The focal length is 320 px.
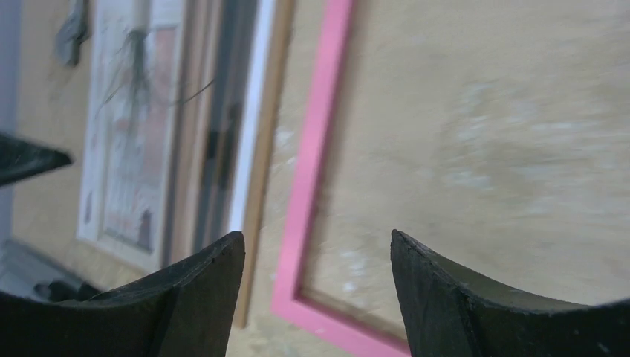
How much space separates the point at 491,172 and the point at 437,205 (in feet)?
0.136

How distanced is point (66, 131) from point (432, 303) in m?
0.580

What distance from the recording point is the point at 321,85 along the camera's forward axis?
0.254 m

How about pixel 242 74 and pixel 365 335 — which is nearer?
pixel 365 335

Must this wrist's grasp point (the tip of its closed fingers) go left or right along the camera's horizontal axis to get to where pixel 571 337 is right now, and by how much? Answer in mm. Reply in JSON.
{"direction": "right", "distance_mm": 38}

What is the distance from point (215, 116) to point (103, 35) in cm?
24.4

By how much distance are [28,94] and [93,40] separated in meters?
0.209

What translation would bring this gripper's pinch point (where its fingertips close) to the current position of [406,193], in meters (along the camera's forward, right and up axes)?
(0.095, 0.066, 0.018)

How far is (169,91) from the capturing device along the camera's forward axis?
0.363 m

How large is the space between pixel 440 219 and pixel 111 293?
20.7cm

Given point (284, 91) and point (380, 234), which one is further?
point (284, 91)

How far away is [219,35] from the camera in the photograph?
32.4 centimetres

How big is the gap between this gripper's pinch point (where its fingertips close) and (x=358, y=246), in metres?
0.121

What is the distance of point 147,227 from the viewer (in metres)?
0.385

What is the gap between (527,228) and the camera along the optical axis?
20.6cm

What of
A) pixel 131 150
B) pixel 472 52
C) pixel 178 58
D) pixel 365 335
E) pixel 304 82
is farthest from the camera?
pixel 131 150

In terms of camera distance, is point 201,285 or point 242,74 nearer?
point 201,285

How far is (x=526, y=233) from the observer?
207 millimetres

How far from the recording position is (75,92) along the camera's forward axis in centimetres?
46.5

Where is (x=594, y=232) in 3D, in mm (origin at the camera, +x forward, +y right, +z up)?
(190, 163, -29)

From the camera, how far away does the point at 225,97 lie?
12.68 inches

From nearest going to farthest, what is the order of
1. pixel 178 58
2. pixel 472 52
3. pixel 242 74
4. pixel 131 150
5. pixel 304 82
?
pixel 472 52 → pixel 304 82 → pixel 242 74 → pixel 178 58 → pixel 131 150

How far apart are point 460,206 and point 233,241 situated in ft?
0.543

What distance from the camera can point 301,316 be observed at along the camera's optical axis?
268mm

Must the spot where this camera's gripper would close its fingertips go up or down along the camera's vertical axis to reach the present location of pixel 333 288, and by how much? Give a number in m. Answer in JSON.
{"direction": "down", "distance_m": 0.063}

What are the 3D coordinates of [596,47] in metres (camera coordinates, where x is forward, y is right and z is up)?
(0.188, 0.163, 0.080)

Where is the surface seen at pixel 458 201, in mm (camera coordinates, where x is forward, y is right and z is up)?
(226, 96, -13)
